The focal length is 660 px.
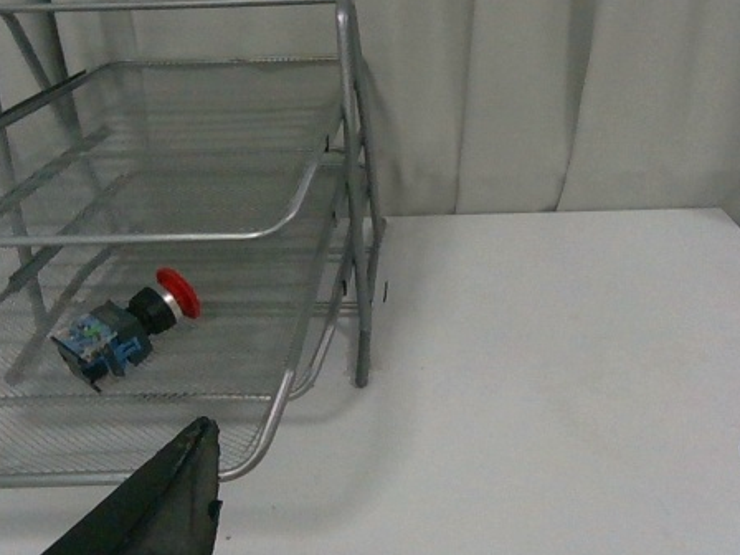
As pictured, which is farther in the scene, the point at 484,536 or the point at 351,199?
the point at 351,199

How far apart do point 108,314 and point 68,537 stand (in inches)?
15.69

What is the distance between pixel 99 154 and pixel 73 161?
0.07m

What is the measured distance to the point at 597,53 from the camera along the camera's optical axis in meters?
0.60

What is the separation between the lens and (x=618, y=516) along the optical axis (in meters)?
0.39

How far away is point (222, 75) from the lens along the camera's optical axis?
654mm

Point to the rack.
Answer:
(146, 199)

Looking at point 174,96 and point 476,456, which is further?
point 174,96

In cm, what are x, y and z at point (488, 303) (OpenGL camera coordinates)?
(10.7, -2.3, -58.9)

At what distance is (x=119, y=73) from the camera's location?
659 mm

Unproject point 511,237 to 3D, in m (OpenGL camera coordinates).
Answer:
(0.149, 0.043, -0.688)

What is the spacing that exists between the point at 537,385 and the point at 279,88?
0.38 meters

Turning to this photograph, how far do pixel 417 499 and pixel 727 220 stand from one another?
0.50 m

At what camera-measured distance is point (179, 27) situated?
0.63 meters

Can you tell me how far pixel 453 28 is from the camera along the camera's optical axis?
623 mm

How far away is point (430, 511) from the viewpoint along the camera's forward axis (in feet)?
1.33

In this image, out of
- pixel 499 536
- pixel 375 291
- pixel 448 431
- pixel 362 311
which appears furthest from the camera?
pixel 375 291

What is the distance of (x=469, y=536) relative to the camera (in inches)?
15.25
